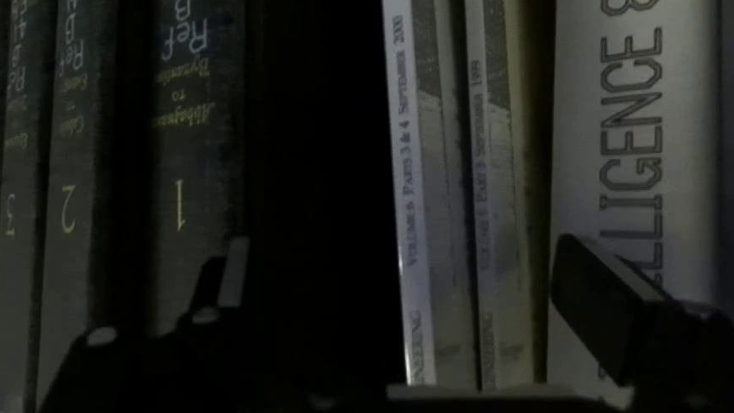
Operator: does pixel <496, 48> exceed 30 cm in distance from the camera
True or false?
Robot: False
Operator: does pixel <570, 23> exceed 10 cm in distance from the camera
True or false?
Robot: True
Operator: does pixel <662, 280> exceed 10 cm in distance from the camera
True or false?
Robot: True
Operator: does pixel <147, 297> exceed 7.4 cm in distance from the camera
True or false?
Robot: True
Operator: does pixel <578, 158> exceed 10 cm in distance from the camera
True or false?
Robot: True
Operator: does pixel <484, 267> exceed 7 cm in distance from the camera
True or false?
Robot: True
